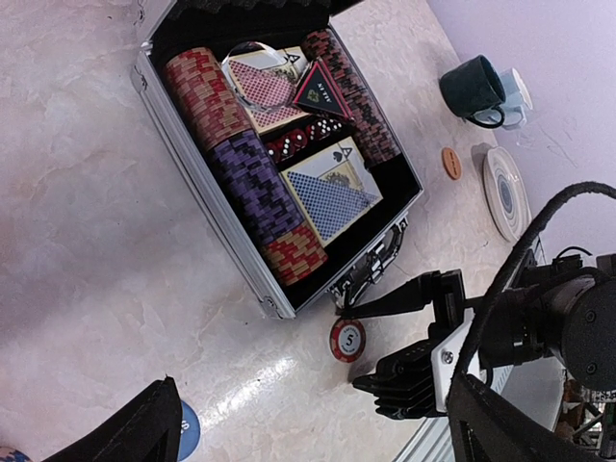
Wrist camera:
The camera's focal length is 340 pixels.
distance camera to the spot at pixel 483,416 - 0.07 metres
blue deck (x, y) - 332,197
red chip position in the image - 347,339
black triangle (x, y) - 320,92
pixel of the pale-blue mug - 517,92
